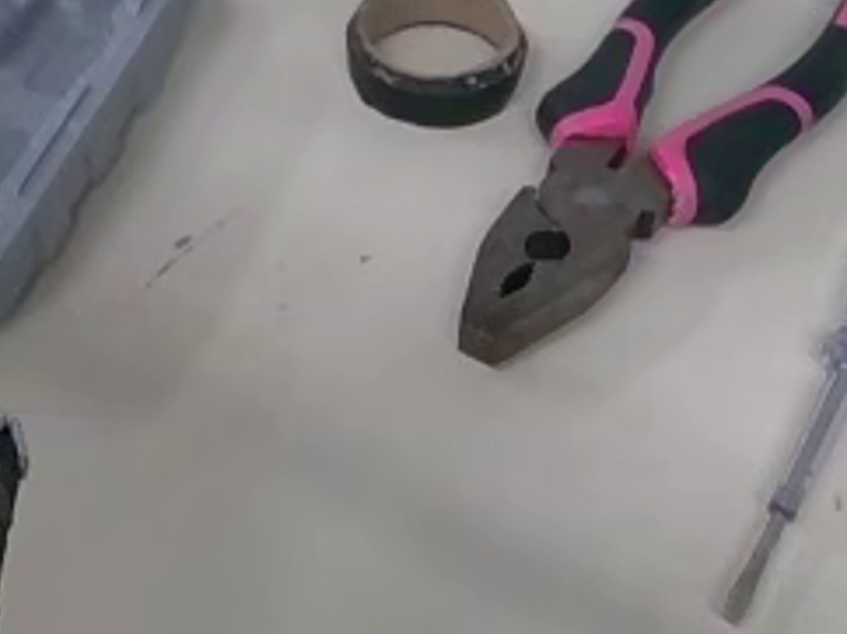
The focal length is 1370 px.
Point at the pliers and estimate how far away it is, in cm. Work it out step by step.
Position in the image: (558, 246)
Edge pixels: (578, 70), (734, 216)
Apparent span = sqrt((734 - 578)**2 + (216 - 70)**2) = 214 px
Physical span ~ 4.8 cm
Distance = focal length * physical span / apparent span = 1370 * 4.8 / 214 = 30.7 cm
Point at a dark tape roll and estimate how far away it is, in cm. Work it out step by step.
Position in the image: (418, 1)
Edge pixels: (348, 50), (526, 50)
Apparent span = 526 - 348 = 178 px
Physical span ~ 4.2 cm
Distance = focal length * physical span / apparent span = 1370 * 4.2 / 178 = 32.3 cm
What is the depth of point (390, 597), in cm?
23.8
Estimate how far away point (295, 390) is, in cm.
26.6
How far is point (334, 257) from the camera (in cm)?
28.9
